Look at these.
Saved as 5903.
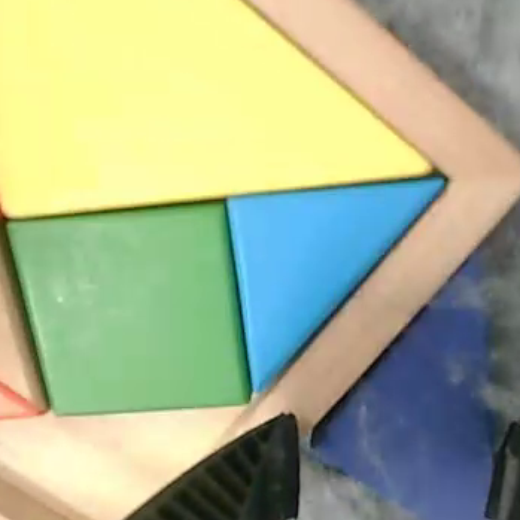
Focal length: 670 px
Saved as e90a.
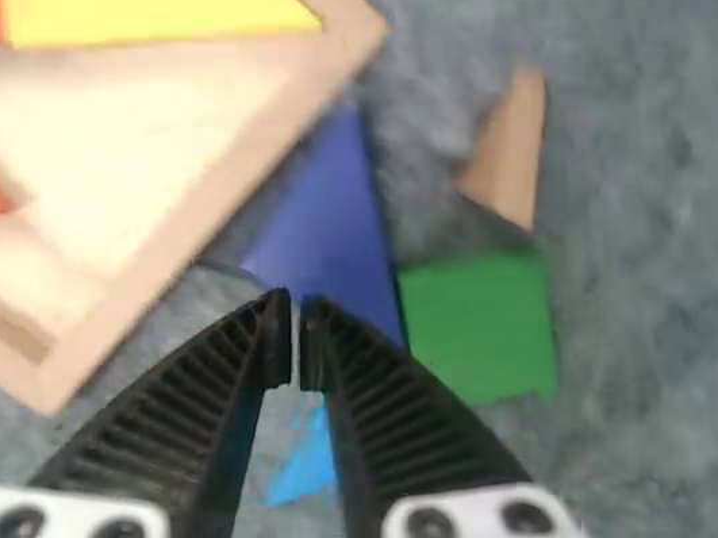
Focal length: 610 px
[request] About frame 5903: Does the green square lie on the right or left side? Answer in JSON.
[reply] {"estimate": "left"}
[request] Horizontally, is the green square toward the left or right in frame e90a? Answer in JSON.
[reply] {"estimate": "right"}
